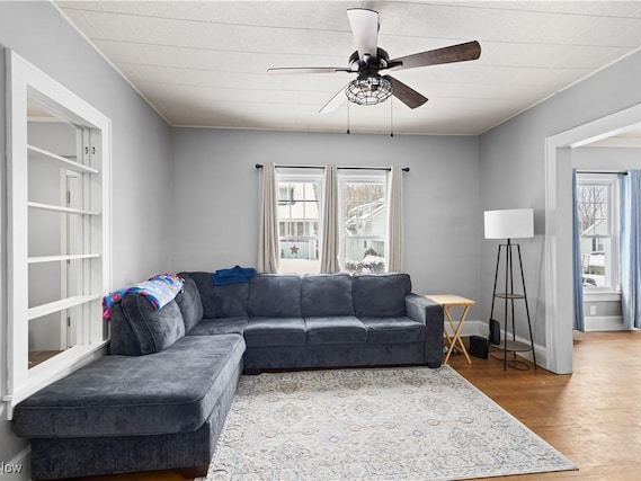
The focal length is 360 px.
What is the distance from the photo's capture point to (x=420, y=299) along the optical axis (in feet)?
13.3

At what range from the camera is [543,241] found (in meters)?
3.79

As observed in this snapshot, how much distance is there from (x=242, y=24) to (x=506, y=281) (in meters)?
3.65

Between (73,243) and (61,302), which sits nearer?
(61,302)

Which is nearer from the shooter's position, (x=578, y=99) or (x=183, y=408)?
(x=183, y=408)

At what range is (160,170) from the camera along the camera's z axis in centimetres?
414

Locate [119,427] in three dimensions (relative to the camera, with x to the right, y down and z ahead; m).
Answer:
(-1.05, 0.98, 1.91)

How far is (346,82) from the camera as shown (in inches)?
131

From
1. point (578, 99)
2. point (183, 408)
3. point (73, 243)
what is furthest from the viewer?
point (578, 99)

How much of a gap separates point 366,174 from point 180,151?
242cm

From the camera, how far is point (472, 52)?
80.5 inches

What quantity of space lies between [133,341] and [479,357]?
353cm

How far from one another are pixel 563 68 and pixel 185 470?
4.05 metres

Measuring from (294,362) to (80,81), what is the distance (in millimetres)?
2905

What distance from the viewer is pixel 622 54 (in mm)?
2819

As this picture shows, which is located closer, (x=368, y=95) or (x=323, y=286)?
(x=368, y=95)

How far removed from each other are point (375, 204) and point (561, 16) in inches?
115

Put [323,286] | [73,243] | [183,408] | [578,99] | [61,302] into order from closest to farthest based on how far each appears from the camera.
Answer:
[183,408] → [61,302] → [73,243] → [578,99] → [323,286]

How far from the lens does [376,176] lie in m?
4.92

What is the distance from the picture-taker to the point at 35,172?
3.96 m

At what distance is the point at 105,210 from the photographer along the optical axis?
279 cm

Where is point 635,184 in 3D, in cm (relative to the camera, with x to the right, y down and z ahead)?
(461, -82, 532)

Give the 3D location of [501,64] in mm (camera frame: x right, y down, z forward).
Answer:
(1484, -1439, 2979)
